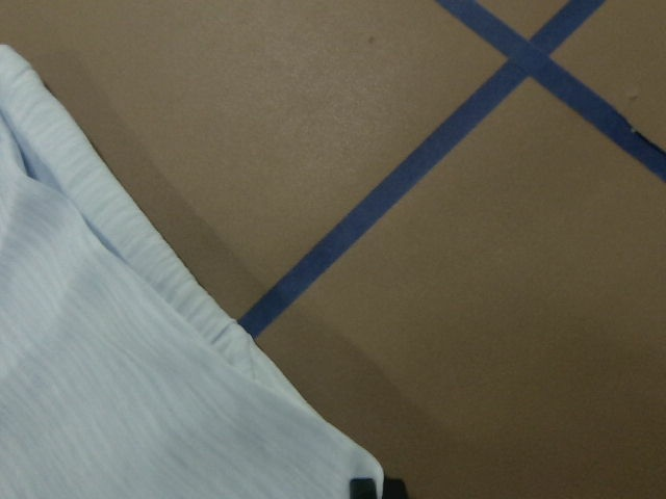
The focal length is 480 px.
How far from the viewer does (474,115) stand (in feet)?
0.599

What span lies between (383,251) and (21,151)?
0.163m

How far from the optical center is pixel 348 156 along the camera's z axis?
190 mm

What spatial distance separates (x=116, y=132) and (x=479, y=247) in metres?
0.161

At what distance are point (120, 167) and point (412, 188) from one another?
4.94 inches

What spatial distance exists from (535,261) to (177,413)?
0.454ft

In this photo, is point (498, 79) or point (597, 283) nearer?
point (597, 283)

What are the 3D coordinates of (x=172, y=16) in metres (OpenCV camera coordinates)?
(-0.074, -0.106, 0.219)

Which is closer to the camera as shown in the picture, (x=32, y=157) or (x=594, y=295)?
(x=594, y=295)

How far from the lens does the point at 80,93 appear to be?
0.220m

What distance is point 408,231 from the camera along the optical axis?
179 millimetres

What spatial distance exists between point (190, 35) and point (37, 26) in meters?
0.083

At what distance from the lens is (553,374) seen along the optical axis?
0.160 m

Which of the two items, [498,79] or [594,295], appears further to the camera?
[498,79]

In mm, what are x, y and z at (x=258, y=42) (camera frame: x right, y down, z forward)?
(-33, -89, 208)

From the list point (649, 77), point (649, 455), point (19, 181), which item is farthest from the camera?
point (19, 181)

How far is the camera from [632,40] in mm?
176

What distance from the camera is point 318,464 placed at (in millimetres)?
160

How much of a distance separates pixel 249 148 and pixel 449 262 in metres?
0.093

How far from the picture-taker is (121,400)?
18.0 centimetres

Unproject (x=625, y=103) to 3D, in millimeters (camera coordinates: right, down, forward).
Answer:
(105, -52, 172)

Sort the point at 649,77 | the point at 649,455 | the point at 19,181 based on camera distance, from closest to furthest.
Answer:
the point at 649,455 < the point at 649,77 < the point at 19,181

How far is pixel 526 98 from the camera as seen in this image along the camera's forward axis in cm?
18.0
